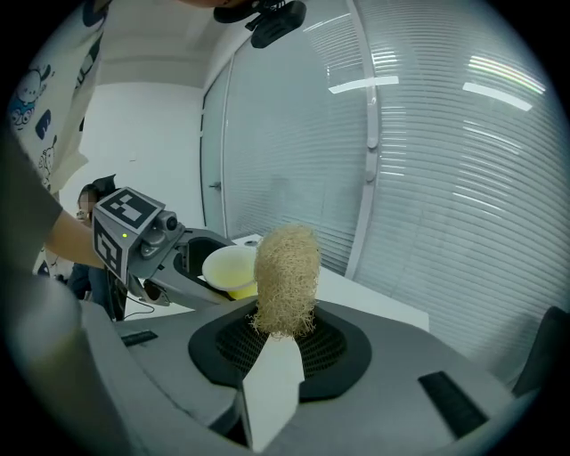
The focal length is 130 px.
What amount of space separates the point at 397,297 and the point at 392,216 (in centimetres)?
27.7

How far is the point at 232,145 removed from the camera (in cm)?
84.4

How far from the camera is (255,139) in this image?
2.179 ft

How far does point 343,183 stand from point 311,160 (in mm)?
156

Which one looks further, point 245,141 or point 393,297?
point 245,141

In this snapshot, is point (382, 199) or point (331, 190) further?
point (331, 190)

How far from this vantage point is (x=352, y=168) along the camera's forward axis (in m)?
0.382

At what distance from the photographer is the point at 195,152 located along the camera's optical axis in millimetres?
1455

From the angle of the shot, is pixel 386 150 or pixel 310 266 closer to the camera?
pixel 310 266

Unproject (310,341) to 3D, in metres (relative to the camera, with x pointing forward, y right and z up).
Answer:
(0.078, 0.018, -0.081)

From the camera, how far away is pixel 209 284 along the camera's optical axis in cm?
12.3

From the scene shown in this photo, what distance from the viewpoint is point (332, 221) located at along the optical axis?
18.65 inches

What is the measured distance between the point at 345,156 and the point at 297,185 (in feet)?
0.735

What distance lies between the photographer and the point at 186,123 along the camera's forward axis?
4.081ft

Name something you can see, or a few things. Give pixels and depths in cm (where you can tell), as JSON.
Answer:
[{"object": "loofah", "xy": [285, 277], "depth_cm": 9.1}, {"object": "cup", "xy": [230, 270]}]

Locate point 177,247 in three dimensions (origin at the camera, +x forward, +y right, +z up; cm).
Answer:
(14.9, -14.0, -2.7)

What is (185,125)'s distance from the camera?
124.5 cm

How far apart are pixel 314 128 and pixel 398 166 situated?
0.317 metres
